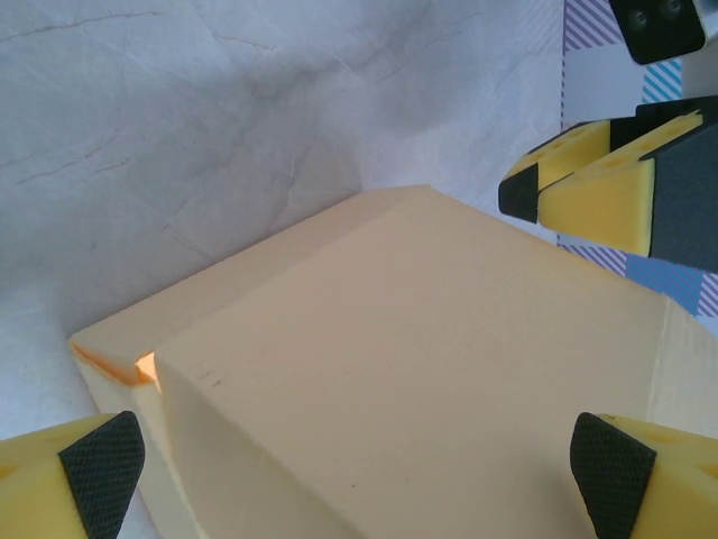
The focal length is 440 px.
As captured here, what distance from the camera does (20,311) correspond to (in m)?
0.12

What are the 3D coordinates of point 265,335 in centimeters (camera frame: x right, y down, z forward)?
(-2.3, 1.7, 11.4)

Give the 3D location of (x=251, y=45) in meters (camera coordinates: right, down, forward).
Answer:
(-0.037, -0.084, 0.163)

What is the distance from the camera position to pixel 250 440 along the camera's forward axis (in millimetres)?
91

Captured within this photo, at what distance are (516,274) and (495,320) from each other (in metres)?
0.03

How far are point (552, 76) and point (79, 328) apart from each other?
0.51m

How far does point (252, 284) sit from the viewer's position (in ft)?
0.43

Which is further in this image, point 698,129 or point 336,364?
point 698,129

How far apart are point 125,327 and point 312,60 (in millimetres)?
134

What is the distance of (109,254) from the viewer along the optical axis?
132 millimetres

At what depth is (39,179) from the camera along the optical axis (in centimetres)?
11.6

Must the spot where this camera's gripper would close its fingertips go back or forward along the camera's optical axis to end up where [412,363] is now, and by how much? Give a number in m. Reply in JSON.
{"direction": "forward", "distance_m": 0.026}

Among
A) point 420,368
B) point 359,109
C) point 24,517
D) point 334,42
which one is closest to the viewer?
point 24,517

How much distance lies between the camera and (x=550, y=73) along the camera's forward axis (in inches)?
18.33

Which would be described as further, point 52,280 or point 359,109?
point 359,109

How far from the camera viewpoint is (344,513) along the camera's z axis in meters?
0.08

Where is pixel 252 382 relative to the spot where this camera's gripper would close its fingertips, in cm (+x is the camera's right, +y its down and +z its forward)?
(-2.4, -1.0, 0.8)

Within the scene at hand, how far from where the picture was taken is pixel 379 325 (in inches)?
4.94

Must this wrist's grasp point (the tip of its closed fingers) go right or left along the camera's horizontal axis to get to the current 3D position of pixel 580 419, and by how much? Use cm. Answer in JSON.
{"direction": "right", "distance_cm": 4.6}

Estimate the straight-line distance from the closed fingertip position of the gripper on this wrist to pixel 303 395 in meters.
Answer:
0.02

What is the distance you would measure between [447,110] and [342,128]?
11.2 cm

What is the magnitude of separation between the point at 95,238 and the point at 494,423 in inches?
4.80

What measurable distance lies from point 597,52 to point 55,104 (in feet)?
2.00

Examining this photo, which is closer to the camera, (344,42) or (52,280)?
(52,280)

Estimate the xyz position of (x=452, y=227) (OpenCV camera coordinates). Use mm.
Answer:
(41, -18, 181)

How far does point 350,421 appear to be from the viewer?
9.7 centimetres

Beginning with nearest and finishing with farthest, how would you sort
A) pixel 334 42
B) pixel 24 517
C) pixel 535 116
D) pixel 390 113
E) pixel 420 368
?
1. pixel 24 517
2. pixel 420 368
3. pixel 334 42
4. pixel 390 113
5. pixel 535 116
